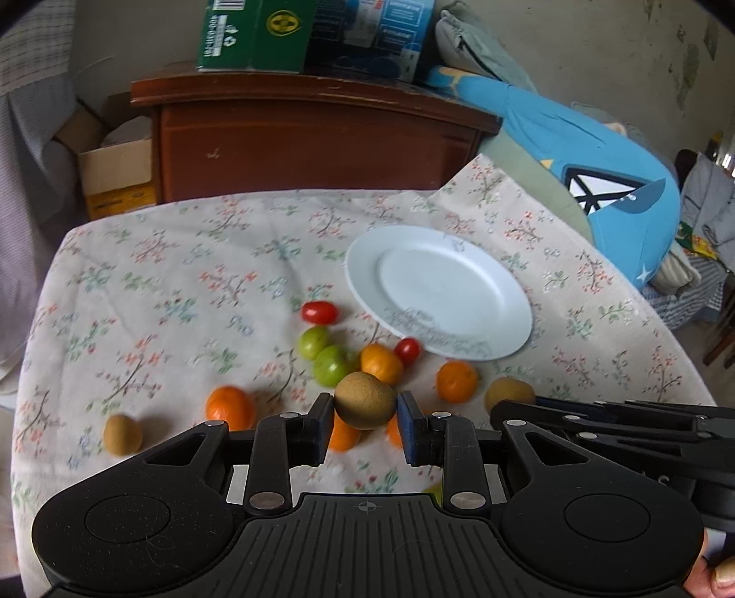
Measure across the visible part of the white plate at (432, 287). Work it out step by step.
Physical span ≈ 20.5 cm
Opposite edges: (350, 246), (528, 337)
Apparent span = √((528 − 350)² + (337 − 246)²) = 200 px
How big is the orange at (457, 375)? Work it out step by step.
Physical span ≈ 3.2 cm
Opposite edges: (457, 360), (457, 402)
Apparent span = 402 − 360 = 42 px
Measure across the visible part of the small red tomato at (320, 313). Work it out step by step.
Physical span ≈ 3.1 cm
Opposite edges: (301, 313), (338, 313)
Apparent span = 338 − 301 = 37 px
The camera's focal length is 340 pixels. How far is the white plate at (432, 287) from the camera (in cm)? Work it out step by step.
Distance from the camera = focal length × physical span / apparent span = 340 × 20.5 / 200 = 34.9 cm
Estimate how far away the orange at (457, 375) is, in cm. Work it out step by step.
Distance from the camera = focal length × physical span / apparent span = 340 × 3.2 / 42 = 25.9 cm
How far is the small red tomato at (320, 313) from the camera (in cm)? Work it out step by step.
Distance from the camera = focal length × physical span / apparent span = 340 × 3.1 / 37 = 28.5 cm
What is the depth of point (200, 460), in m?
0.074
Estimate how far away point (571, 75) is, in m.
0.787
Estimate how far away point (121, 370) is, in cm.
20.7
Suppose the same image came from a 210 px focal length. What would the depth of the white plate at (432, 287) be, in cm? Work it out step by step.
Distance from the camera = focal length × physical span / apparent span = 210 × 20.5 / 200 = 21.5 cm
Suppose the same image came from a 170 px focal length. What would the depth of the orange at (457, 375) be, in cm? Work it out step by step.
Distance from the camera = focal length × physical span / apparent span = 170 × 3.2 / 42 = 13.0 cm
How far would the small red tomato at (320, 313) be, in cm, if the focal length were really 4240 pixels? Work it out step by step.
Distance from the camera = focal length × physical span / apparent span = 4240 × 3.1 / 37 = 355.2 cm
